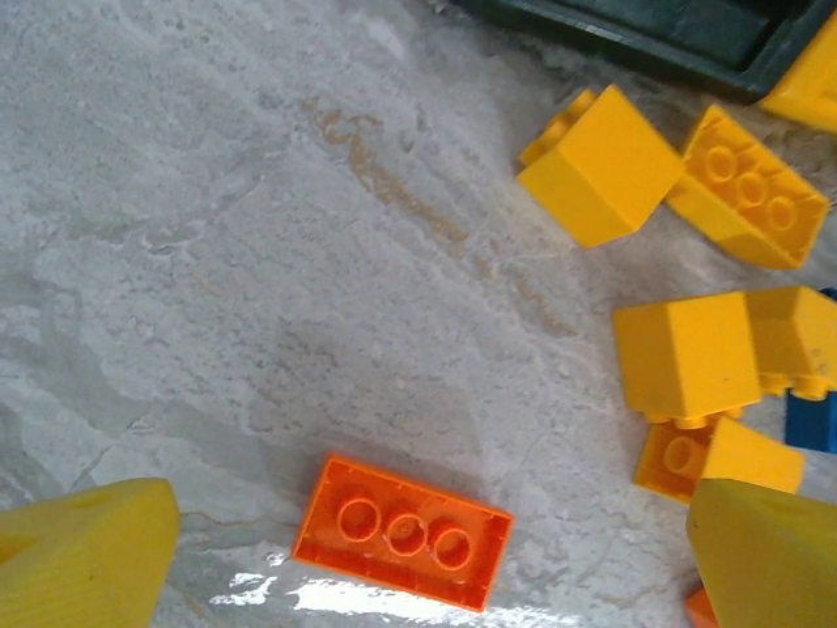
What's the forward offset of the black container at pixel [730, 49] from the fingertips along the tool axis?
roughly 127 mm
Is it an upward or downward move in the gripper's image to point at the orange-red lego at pixel [379, 526]?
down
How far forward is the orange-red lego at pixel [379, 526], measured from the fingertips along where the gripper points?
roughly 48 mm
Q: in the tool frame, how should the end effector translate to align with the black container?
right: 101 mm, then up: 79 mm
Could you tell me how far to the left or right the orange-red lego at pixel [379, 526] is from the fingers?
left: 16 mm
